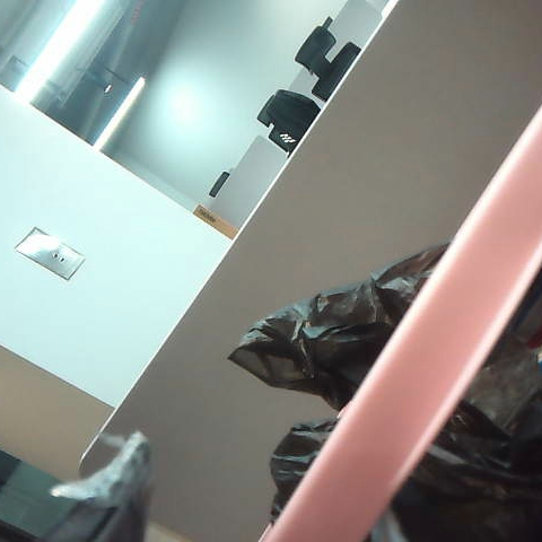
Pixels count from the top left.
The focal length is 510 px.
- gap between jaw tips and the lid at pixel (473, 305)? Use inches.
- Approximately 2.0in
